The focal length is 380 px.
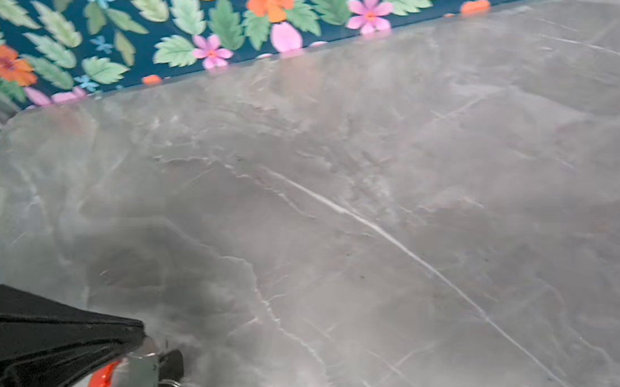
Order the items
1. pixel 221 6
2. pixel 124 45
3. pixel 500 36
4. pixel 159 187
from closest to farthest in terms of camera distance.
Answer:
pixel 500 36 < pixel 159 187 < pixel 221 6 < pixel 124 45

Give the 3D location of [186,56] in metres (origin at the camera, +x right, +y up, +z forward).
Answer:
(-0.187, 0.198, 0.597)

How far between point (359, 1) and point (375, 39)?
0.166ft

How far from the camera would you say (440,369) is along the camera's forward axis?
0.257 m

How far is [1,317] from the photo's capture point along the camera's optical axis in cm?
20.3

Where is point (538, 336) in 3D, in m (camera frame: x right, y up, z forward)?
(0.156, -0.091, 0.245)

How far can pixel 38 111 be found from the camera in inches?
27.78

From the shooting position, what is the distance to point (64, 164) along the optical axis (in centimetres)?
57.9

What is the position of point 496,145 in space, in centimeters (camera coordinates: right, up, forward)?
(17.1, 4.1, 33.2)

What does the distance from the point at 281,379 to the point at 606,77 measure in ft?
1.241

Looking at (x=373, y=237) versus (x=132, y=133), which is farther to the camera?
(x=132, y=133)

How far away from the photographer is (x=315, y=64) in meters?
0.489

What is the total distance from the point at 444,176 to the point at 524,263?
0.318ft

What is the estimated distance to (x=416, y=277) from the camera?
0.297m

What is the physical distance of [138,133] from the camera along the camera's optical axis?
1.811 ft

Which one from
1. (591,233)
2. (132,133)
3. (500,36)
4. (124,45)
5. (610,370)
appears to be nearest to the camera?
(610,370)

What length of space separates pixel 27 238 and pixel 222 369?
36.2 cm

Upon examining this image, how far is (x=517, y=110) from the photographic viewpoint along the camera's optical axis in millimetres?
344

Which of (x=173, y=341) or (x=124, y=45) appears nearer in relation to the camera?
(x=173, y=341)

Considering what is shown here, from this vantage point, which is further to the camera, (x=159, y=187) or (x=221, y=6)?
(x=221, y=6)

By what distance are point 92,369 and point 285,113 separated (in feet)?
1.034

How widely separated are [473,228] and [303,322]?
158 millimetres

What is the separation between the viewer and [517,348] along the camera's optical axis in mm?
246
